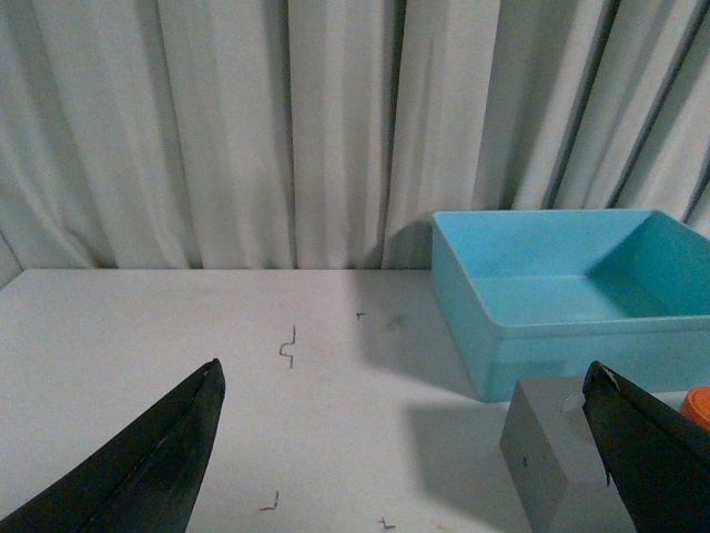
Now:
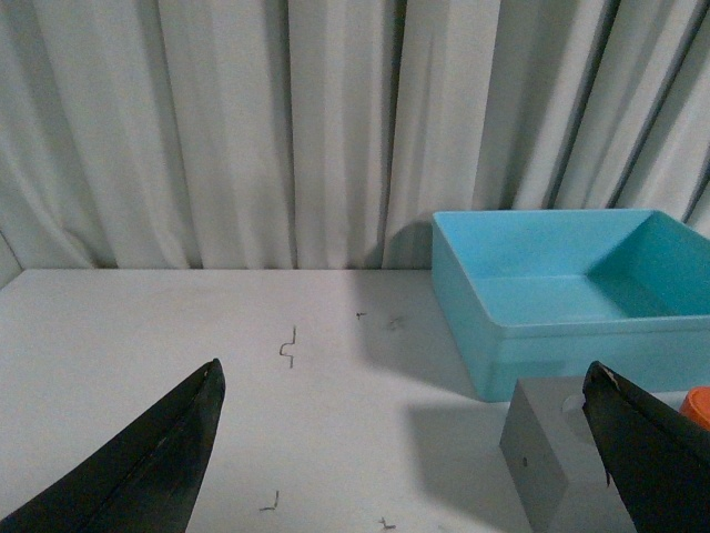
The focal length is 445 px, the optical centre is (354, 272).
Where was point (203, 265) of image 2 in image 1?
[203, 265]
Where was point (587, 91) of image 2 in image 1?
[587, 91]
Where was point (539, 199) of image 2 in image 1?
[539, 199]
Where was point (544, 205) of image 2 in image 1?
[543, 206]
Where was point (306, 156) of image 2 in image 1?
[306, 156]
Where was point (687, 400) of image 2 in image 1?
[687, 400]
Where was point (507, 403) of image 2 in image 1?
[507, 403]
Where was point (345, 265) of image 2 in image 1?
[345, 265]
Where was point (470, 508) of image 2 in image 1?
[470, 508]
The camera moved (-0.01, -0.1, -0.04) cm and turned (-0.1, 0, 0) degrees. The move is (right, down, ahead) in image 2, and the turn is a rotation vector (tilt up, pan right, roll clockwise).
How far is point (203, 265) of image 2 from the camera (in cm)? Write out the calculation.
In image 1: (203, 265)
Lens distortion: small
Corrected for the turn = (203, 265) rotated by (0.1, 0, 0) degrees = (203, 264)
Shift in y = 264 − 265 = -1 px, too small to triangulate
Estimated depth ≈ 62.8 cm
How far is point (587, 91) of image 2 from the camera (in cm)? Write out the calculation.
In image 1: (587, 91)
Lens distortion: small
Corrected for the turn = (587, 91) rotated by (0.1, 0, 0) degrees = (587, 90)
Shift in y = 90 − 91 = -1 px, too small to triangulate
Estimated depth ≈ 52.3 cm
